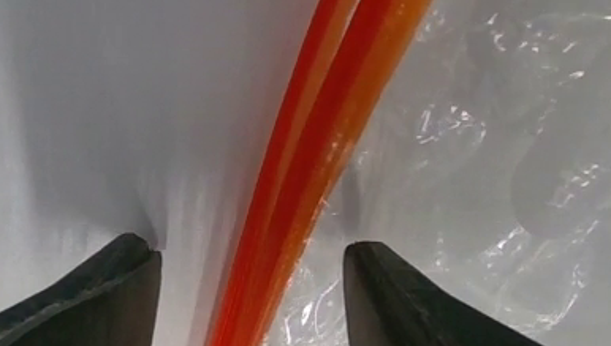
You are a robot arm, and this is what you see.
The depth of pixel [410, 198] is 6.3 in.
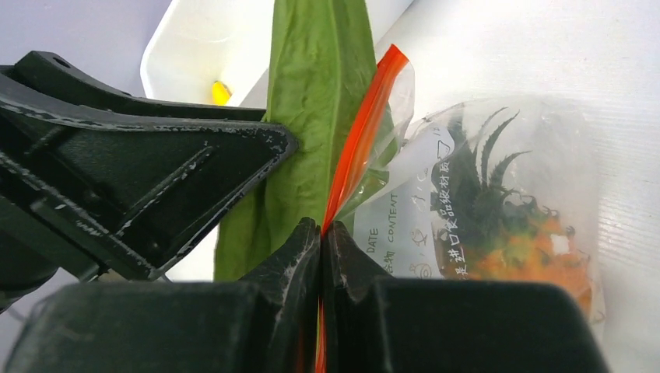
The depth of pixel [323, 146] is 6.0 in.
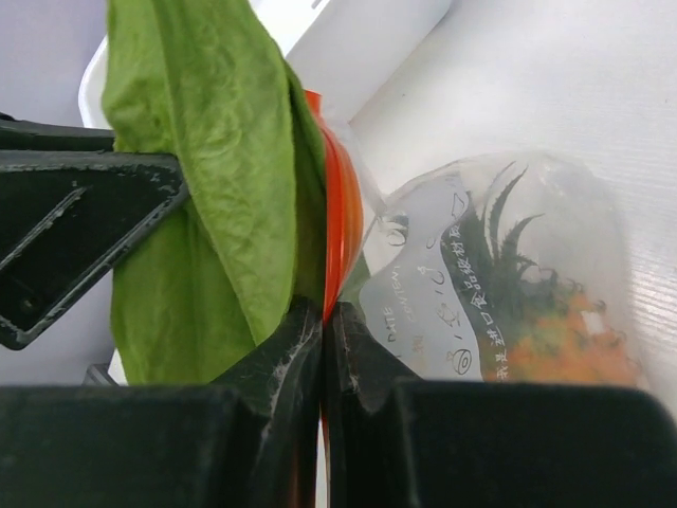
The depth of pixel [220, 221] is 6.0 in.
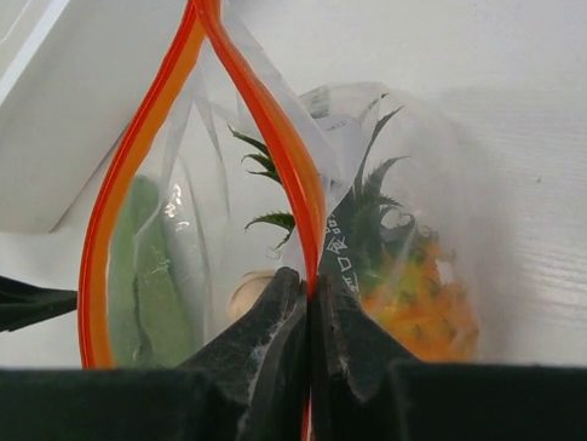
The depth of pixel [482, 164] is 14.0 in.
